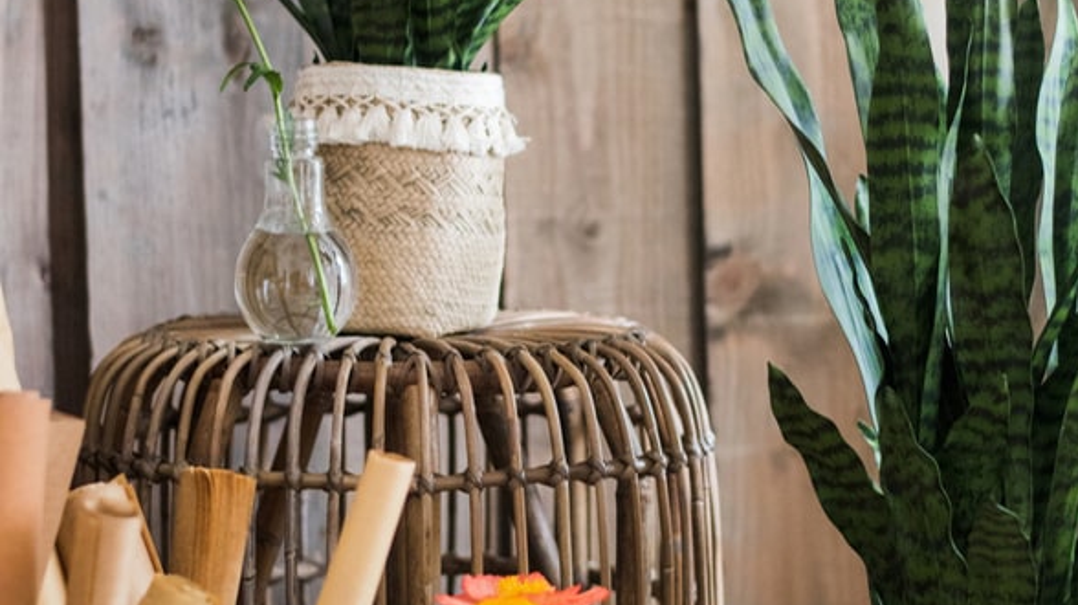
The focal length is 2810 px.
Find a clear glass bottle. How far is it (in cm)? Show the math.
Pixel: (294, 248)
Opposite edges: (294, 118), (296, 341)
Span in pixels = √((296 - 294)² + (341 - 118)²) = 223 px
Actual span ≈ 13.7 cm
Distance = focal length · actual span / span in pixels = 2810 · 13.7 / 223 = 172.6 cm
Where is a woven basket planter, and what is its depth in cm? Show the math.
Pixel: (417, 187)
Opposite edges: (387, 66), (450, 330)
Span in pixels = √((450 - 387)² + (330 - 66)²) = 271 px
Actual span ≈ 17.1 cm
Distance = focal length · actual span / span in pixels = 2810 · 17.1 / 271 = 177.3 cm
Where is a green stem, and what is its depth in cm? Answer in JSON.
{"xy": [281, 143], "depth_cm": 171.8}
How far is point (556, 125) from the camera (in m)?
2.267
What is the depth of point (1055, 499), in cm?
162.9
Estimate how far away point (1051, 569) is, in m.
1.650
